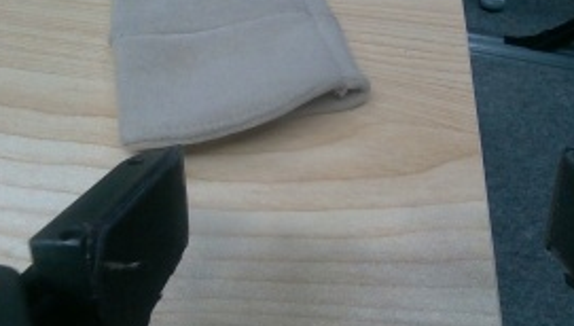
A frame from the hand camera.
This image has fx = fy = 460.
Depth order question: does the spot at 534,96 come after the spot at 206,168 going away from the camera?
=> Yes.
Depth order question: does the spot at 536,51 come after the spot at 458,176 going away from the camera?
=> Yes.
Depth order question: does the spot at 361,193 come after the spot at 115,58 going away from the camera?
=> No.
